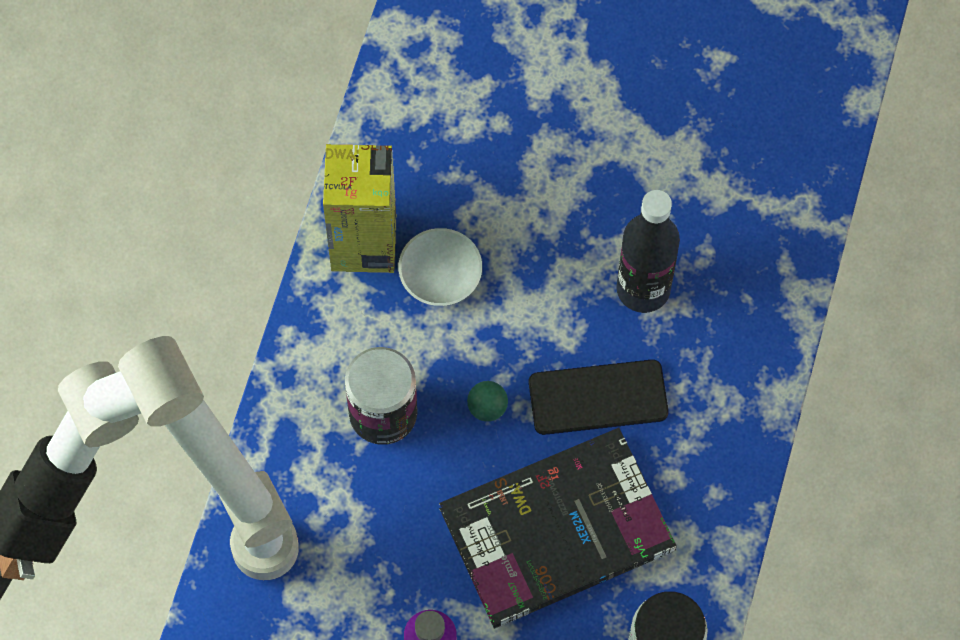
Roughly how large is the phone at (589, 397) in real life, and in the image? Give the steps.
Actual span ≈ 14.5 cm
Edges: (531, 404), (664, 389)
Apparent span = √((664 - 531)² + (404 - 389)²) = 134 px
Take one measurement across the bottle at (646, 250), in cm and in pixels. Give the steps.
Actual span ≈ 5.9 cm
Edges: (621, 247), (676, 255)
Apparent span = √((676 - 621)² + (255 - 247)²) = 56 px
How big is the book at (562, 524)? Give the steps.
Actual span ≈ 21.1 cm
Edges: (466, 566), (648, 488)
Apparent span = √((648 - 466)² + (566 - 488)²) = 198 px
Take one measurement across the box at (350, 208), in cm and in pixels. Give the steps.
Actual span ≈ 7.5 cm
Edges: (323, 208), (395, 208)
Apparent span = 395 - 323 = 72 px
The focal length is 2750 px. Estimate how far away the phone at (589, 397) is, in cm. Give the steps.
Distance from the camera = focal length × actual span / apparent span = 2750 × 14.5 / 134 = 297.6 cm
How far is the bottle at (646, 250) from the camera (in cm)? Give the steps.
Distance from the camera = focal length × actual span / apparent span = 2750 × 5.9 / 56 = 289.7 cm
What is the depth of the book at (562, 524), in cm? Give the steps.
Distance from the camera = focal length × actual span / apparent span = 2750 × 21.1 / 198 = 293.1 cm
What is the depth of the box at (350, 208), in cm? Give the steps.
Distance from the camera = focal length × actual span / apparent span = 2750 × 7.5 / 72 = 286.5 cm
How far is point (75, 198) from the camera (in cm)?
404.7
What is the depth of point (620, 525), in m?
2.906
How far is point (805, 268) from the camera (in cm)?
303.5
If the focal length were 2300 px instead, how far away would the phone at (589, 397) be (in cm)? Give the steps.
Distance from the camera = focal length × actual span / apparent span = 2300 × 14.5 / 134 = 248.9 cm
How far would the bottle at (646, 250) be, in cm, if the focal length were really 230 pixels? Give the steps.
Distance from the camera = focal length × actual span / apparent span = 230 × 5.9 / 56 = 24.2 cm
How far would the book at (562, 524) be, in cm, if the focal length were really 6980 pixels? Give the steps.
Distance from the camera = focal length × actual span / apparent span = 6980 × 21.1 / 198 = 743.8 cm
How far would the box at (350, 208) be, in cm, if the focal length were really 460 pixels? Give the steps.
Distance from the camera = focal length × actual span / apparent span = 460 × 7.5 / 72 = 47.9 cm
